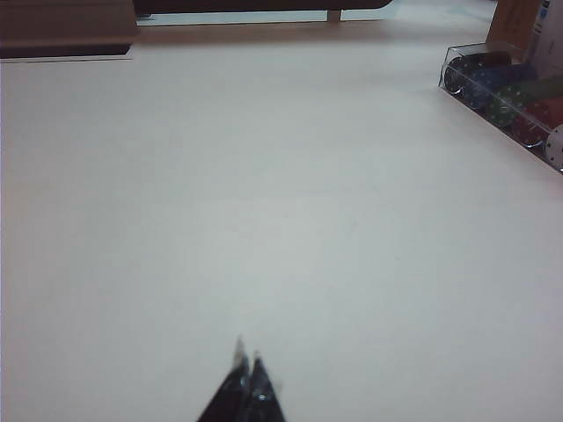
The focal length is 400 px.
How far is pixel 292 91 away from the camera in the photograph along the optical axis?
1.568ft

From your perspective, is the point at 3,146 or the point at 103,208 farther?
the point at 3,146

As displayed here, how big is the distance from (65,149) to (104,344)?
0.760 ft

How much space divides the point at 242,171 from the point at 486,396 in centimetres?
24.1

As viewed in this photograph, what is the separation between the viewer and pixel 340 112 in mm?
437

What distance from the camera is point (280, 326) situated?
0.231m

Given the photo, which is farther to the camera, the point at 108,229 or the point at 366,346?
the point at 108,229

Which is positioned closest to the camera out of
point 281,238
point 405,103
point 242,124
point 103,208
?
point 281,238

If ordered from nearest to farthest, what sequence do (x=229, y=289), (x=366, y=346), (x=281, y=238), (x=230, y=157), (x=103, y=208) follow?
(x=366, y=346)
(x=229, y=289)
(x=281, y=238)
(x=103, y=208)
(x=230, y=157)

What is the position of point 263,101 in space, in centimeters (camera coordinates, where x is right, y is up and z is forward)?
(-2.7, 12.4, 45.9)

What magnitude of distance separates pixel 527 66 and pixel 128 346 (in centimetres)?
46.6

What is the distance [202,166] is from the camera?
1.171ft

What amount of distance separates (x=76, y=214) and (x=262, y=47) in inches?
15.73

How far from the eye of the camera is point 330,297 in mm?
246

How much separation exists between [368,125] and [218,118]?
0.517 feet

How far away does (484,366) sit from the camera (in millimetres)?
213

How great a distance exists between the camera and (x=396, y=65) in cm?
54.3

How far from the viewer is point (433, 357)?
21.6 centimetres

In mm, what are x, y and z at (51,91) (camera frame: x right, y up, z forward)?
(-280, 140, 478)

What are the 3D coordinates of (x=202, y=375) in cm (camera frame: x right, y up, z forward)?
(-4.3, -8.6, 20.8)

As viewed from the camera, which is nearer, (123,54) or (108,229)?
(108,229)

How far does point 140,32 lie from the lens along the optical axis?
650 millimetres

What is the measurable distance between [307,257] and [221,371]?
0.311 feet
